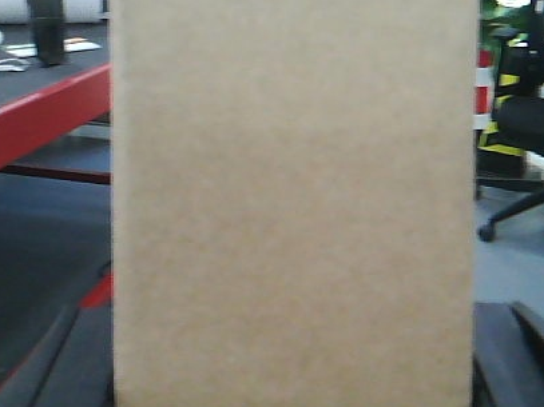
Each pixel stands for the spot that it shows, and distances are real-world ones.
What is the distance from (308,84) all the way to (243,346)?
3.5 cm

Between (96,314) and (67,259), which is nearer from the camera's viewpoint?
(96,314)

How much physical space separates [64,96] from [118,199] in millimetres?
1432

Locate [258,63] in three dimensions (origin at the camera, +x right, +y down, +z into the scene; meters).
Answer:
(-0.002, -0.018, 0.083)

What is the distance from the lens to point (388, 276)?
0.283 ft

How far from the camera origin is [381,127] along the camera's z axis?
0.274ft

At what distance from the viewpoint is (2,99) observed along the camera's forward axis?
132.6 cm

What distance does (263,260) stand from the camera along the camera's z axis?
3.40 inches

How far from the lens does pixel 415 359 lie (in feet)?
0.287

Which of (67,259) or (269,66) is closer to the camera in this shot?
(269,66)

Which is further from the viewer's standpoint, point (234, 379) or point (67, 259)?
point (67, 259)

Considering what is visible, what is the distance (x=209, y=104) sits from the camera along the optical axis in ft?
0.274

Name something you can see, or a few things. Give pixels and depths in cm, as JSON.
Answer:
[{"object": "cardboard box", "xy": [296, 191], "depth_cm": 8.5}]

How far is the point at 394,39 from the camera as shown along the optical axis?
3.24 inches

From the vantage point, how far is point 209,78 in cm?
8.3

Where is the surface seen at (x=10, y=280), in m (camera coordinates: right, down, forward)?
(-0.825, 0.243, 2.160)

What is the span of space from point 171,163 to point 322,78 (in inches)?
0.86
